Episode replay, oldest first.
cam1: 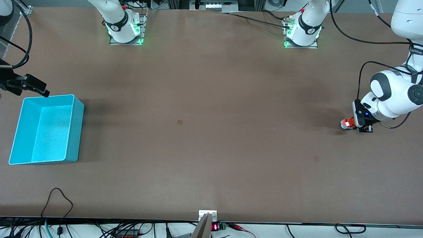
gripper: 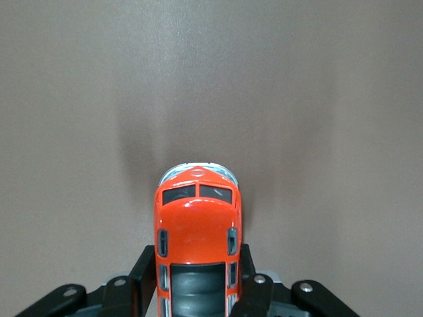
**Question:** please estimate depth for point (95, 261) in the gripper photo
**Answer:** 0.177 m

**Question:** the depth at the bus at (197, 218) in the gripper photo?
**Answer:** 0.126 m

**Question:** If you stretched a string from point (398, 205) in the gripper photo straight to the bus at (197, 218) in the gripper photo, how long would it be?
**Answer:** 0.146 m

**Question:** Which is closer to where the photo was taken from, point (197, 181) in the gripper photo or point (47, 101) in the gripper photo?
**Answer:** point (197, 181) in the gripper photo

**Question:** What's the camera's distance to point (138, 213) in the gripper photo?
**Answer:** 0.174 m

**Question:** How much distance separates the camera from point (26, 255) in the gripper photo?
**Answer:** 0.175 m

